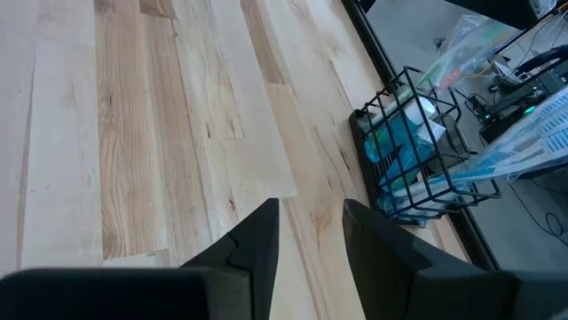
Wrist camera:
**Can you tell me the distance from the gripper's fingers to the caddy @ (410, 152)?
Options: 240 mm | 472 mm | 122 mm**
240 mm

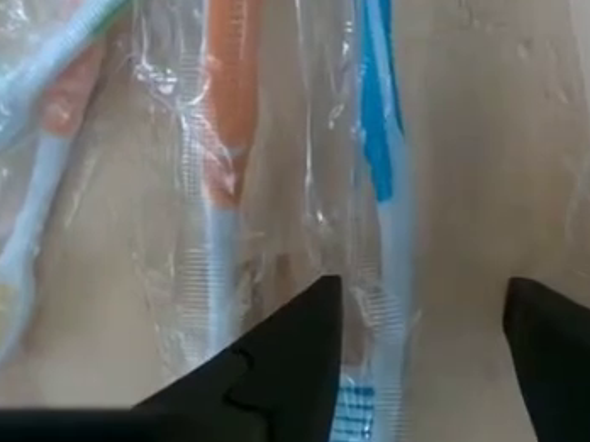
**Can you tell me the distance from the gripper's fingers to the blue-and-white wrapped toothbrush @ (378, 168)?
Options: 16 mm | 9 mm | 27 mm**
27 mm

